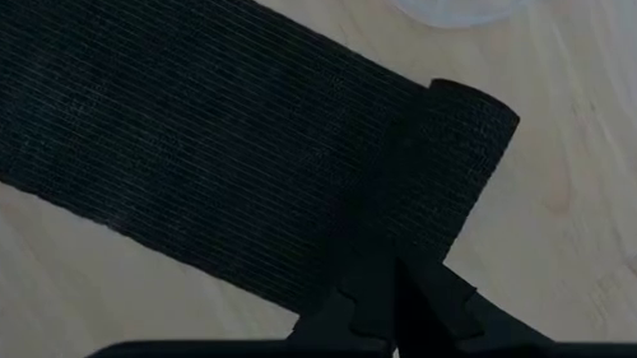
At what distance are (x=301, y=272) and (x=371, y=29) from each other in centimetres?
9.3

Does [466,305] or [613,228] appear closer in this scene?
[466,305]

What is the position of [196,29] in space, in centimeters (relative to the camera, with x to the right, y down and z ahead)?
(-4.3, -5.3, 15.1)

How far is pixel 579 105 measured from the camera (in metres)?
0.152

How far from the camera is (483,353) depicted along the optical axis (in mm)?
49

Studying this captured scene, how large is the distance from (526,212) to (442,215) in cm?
4.4

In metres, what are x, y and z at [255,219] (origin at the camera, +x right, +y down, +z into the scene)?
(-0.023, 0.015, 0.155)

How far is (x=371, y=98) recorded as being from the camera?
0.498 feet

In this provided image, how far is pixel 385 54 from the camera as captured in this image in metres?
0.152

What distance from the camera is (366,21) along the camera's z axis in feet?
0.497

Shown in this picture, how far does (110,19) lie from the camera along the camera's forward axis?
5.93 inches

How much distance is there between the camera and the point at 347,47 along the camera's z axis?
0.152m

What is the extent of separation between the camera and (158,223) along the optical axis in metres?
0.156

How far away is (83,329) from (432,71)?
0.535 ft

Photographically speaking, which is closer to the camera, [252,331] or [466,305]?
[466,305]

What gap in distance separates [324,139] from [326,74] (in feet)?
0.077

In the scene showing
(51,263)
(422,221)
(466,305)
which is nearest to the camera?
(466,305)
